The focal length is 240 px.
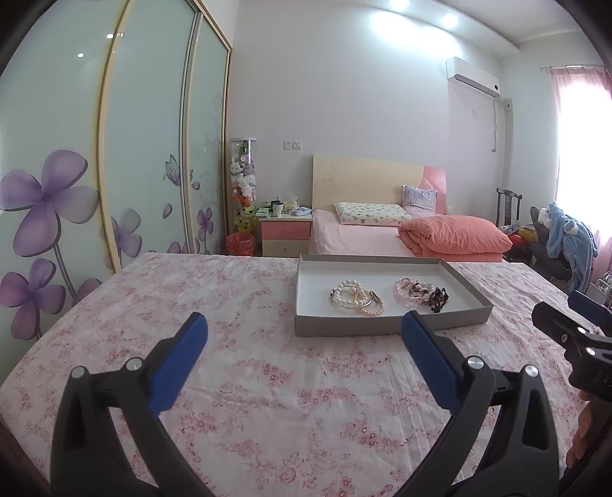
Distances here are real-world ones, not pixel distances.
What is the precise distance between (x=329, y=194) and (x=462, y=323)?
6.708ft

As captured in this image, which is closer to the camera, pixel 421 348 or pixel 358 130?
pixel 421 348

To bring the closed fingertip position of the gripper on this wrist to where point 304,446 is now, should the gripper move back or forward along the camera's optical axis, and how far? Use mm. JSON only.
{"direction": "forward", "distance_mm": 22}

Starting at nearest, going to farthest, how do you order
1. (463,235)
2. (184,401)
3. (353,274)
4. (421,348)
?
(421,348) < (184,401) < (353,274) < (463,235)

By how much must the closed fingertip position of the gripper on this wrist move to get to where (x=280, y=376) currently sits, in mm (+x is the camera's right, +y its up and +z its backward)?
(-27, -105, -101)

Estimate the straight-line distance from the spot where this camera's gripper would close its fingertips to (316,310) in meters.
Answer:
0.230

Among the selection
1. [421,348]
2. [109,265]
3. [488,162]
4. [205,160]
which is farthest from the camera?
[488,162]

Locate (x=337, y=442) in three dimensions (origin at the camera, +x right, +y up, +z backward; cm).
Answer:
(2.9, -17.2, -15.6)

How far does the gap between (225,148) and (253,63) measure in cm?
97.8

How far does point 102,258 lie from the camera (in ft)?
2.155

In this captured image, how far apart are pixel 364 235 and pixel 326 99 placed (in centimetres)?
143.6

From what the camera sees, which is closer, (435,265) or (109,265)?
(435,265)

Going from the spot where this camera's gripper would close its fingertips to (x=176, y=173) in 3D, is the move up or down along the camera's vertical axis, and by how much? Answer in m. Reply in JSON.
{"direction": "up", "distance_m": 0.519}

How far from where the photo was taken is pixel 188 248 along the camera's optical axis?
1.534 m

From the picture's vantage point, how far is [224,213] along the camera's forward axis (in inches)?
89.64

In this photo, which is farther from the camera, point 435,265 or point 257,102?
point 257,102

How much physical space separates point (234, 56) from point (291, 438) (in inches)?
110.31

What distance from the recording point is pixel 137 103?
75.1 centimetres

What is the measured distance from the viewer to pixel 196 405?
0.180 metres

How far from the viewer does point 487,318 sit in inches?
11.53

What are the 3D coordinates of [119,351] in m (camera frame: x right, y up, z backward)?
(-0.248, -0.137, -0.219)

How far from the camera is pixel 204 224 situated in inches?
69.93

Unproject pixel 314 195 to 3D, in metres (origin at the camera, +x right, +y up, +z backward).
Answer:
(0.093, 0.517, -2.231)

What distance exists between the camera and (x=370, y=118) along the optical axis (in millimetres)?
2047

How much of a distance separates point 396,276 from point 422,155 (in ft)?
7.526

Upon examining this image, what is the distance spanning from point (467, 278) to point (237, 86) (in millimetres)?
2481

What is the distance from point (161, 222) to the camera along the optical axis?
1.179 m
